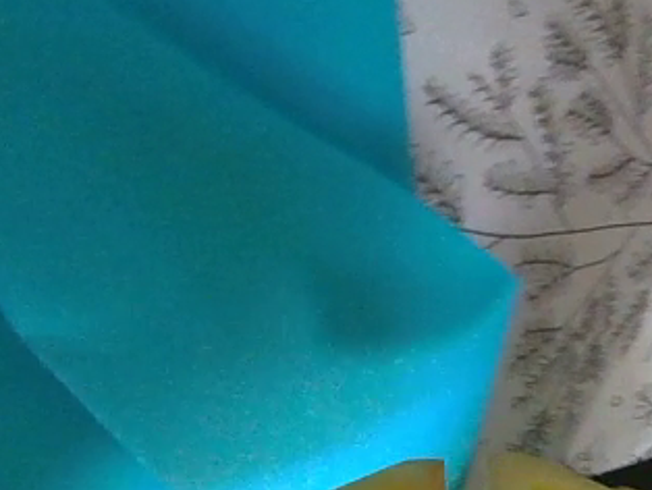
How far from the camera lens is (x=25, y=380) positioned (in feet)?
0.295

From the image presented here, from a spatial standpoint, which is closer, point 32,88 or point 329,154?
point 32,88

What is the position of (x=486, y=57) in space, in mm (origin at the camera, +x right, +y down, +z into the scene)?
(26, -31, 130)

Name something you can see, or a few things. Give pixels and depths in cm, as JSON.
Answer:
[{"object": "sheet", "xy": [94, 160], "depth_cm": 8.7}]

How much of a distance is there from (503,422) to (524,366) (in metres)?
0.011

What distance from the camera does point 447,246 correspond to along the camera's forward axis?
0.112 metres

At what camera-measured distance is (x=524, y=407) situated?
6.27 inches

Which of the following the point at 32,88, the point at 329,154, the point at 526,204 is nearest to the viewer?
the point at 32,88

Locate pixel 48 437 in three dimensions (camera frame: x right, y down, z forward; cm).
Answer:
(-2.9, 2.0, 9.3)

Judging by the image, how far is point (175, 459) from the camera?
101mm

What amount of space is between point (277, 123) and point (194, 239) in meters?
0.017

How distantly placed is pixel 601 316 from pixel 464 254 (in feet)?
0.234

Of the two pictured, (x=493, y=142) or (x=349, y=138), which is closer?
(x=349, y=138)

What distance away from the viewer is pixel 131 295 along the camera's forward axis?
93mm

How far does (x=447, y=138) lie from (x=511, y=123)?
0.016m

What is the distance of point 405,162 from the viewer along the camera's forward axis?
0.123 m

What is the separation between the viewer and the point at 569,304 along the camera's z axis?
0.530ft

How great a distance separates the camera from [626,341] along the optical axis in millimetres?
181
